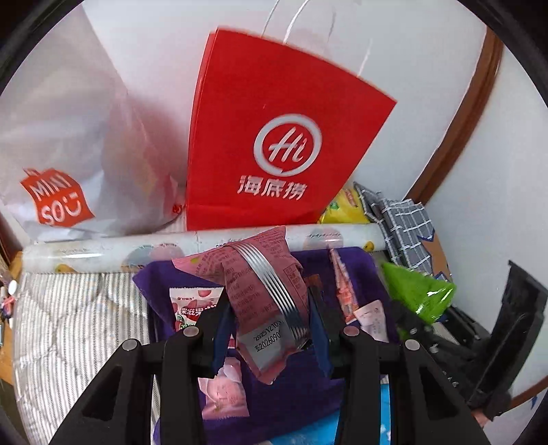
**distance camera the surface at (x=225, y=142)
Give it in inches.**
Roughly 8.2 inches.

**Depth of the surface at (x=133, y=365) from the viewer in inches?**
Estimated at 2.1 inches.

**Which is nearer to the camera, would you say: the surface at (x=382, y=114) or the surface at (x=301, y=86)?**
Looks like the surface at (x=301, y=86).

**Seen from the camera, which is farther off, the surface at (x=146, y=327) or the surface at (x=227, y=298)?**
Farther: the surface at (x=146, y=327)

**Is the surface at (x=316, y=66) nearer than 3.3 inches to the camera or not?**
no

**dist the surface at (x=382, y=114) to the surface at (x=316, y=66) in inches?**
~4.3 inches

